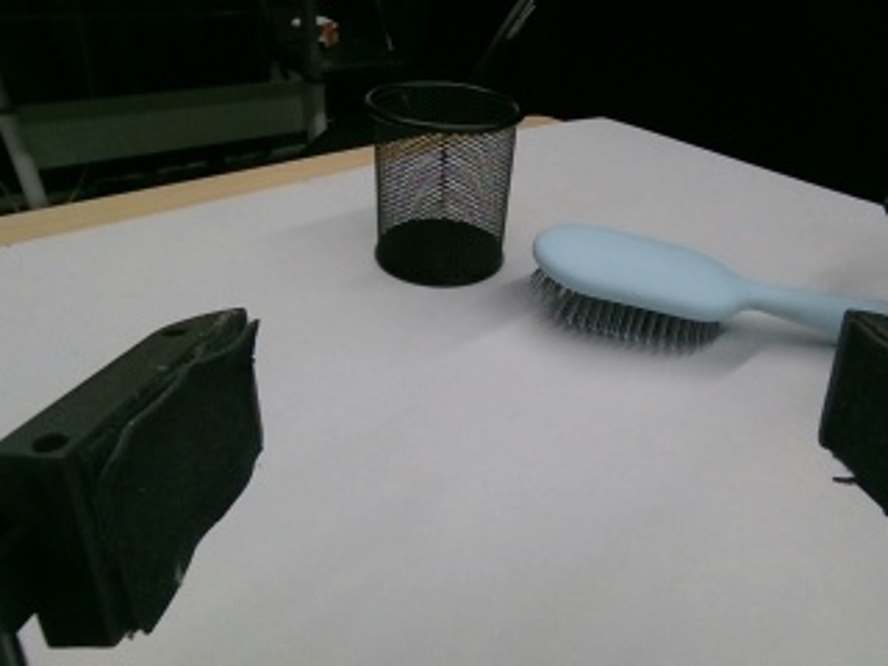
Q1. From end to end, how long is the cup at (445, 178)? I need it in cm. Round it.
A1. 13 centimetres

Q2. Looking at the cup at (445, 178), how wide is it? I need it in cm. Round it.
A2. 8 centimetres

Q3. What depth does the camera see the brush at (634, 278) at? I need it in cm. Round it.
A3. 32 centimetres

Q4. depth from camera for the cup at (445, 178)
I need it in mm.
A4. 325 millimetres

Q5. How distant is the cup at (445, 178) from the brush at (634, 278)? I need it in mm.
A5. 114 millimetres

